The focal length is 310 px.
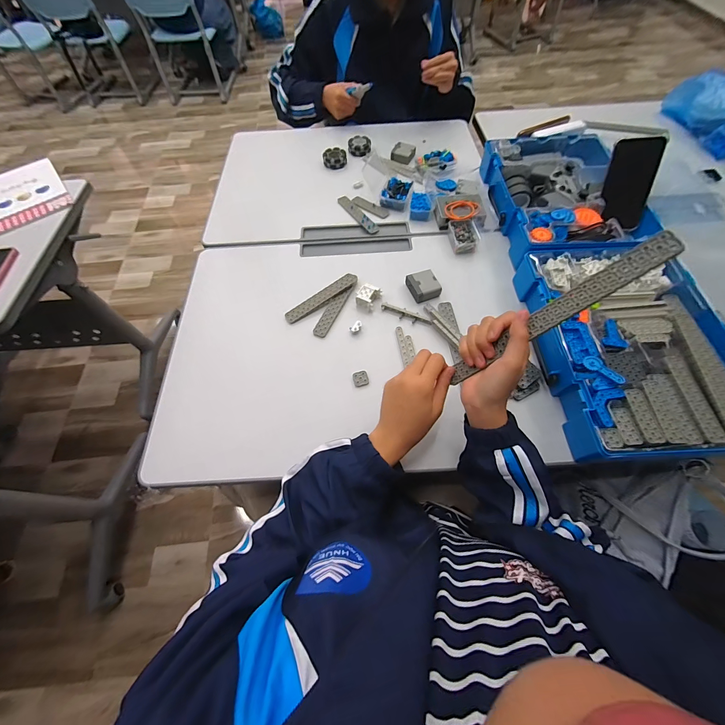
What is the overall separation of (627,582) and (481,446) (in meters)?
0.160

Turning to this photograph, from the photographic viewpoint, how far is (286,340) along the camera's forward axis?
1.868 ft

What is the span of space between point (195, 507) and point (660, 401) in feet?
4.145

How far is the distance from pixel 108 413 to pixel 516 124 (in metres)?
1.682

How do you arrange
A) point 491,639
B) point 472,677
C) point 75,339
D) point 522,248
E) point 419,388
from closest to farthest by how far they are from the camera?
point 472,677 → point 491,639 → point 419,388 → point 522,248 → point 75,339

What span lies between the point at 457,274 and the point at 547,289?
173mm

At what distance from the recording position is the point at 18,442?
1.143 m

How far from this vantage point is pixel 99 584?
823 millimetres

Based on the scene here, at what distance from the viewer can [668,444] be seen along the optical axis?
1.285ft

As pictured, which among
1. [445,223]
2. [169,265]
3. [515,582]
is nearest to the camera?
[515,582]

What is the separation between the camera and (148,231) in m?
1.591

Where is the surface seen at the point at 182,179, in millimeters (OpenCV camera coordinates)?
(-1110, -1131, 1907)

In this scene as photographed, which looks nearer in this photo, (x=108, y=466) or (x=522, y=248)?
(x=522, y=248)

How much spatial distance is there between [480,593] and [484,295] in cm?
51.3

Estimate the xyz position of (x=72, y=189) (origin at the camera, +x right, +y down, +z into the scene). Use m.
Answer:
(-0.753, -0.448, 0.801)

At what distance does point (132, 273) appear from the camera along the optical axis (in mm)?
1483

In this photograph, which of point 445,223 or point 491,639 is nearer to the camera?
point 491,639

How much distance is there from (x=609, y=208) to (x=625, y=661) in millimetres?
756

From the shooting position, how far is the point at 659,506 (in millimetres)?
536

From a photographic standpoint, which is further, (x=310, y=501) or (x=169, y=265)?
(x=169, y=265)

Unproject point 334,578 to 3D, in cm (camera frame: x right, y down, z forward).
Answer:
(-2.2, 17.2, 24.5)

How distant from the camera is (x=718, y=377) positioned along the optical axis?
440 millimetres

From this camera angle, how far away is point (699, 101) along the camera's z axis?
82.2 cm
